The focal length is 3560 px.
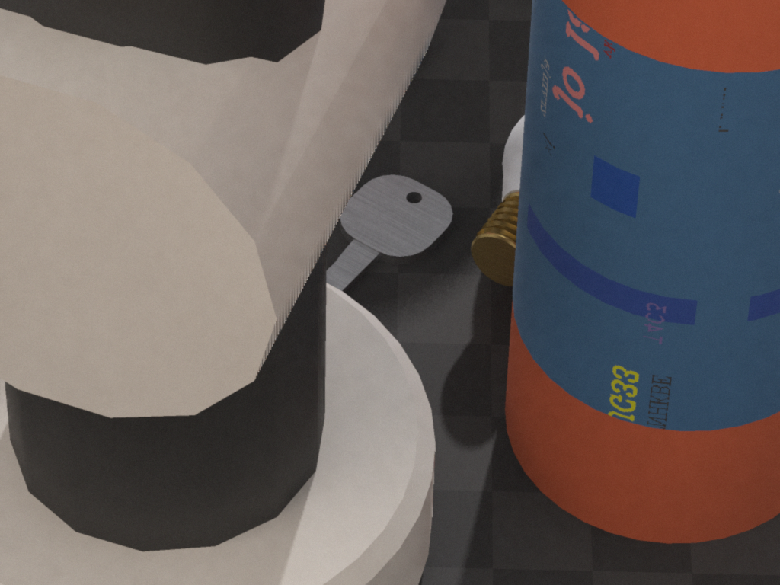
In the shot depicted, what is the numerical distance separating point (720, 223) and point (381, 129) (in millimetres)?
75

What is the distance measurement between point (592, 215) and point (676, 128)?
38 millimetres

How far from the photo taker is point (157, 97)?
65.2 cm

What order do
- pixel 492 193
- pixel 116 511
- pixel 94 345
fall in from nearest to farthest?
pixel 94 345
pixel 116 511
pixel 492 193

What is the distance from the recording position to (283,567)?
764mm

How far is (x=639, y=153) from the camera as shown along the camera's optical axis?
2.385 feet

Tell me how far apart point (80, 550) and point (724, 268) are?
151 millimetres

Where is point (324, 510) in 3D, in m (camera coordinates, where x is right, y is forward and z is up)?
(-0.014, 0.775, -0.047)

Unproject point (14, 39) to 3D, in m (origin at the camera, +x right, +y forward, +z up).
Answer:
(-0.069, 0.656, 0.047)

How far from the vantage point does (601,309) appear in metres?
0.766

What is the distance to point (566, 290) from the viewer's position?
0.771 metres

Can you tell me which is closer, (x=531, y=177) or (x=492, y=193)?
(x=531, y=177)

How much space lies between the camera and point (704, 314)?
0.758m

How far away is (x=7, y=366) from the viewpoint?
71.1 cm

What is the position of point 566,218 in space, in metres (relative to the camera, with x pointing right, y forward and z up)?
(0.037, 0.756, 0.016)

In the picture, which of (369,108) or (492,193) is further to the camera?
(492,193)

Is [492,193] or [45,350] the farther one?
[492,193]

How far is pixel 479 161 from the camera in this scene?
0.897 metres

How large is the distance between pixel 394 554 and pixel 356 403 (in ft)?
0.133

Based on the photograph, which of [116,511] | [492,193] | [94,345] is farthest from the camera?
[492,193]

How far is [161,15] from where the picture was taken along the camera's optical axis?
25.61 inches

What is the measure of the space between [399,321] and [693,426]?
0.102 metres

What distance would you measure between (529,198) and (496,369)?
87 mm
